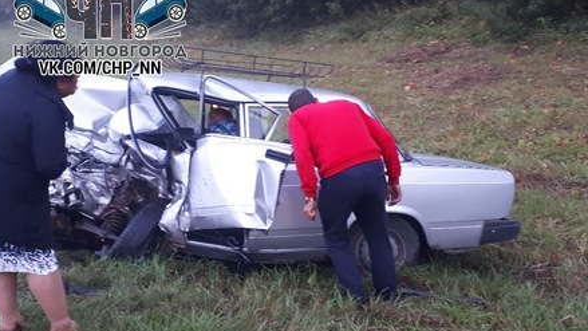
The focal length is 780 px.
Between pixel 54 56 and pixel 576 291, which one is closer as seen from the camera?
pixel 54 56

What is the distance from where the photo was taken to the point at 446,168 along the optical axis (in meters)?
5.28

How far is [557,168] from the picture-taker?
309 inches

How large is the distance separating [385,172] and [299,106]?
638mm

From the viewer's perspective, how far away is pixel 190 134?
527 centimetres

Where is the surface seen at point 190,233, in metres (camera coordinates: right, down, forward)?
(-0.65, 0.43, 4.90)

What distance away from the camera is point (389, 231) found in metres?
5.15

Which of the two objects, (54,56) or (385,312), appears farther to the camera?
(385,312)

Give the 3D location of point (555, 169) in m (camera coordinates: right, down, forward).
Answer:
(2.59, 0.04, 7.84)

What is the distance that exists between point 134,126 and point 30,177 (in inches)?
70.9

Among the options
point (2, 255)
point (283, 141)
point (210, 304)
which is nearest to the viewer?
point (2, 255)

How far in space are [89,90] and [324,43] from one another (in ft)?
42.9

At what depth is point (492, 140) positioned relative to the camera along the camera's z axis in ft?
30.1

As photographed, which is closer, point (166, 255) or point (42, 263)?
point (42, 263)

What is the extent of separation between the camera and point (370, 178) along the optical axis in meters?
4.43

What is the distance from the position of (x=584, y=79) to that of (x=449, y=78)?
86.7 inches

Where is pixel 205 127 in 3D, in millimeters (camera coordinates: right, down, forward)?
(-602, -255, 5318)

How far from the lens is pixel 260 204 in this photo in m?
4.66

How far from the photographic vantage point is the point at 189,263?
17.0ft

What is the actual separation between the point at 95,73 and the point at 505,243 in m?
3.34

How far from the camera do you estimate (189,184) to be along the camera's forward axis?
192 inches

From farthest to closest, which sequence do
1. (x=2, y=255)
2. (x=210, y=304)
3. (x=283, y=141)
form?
(x=283, y=141), (x=210, y=304), (x=2, y=255)

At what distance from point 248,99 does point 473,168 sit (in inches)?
63.7
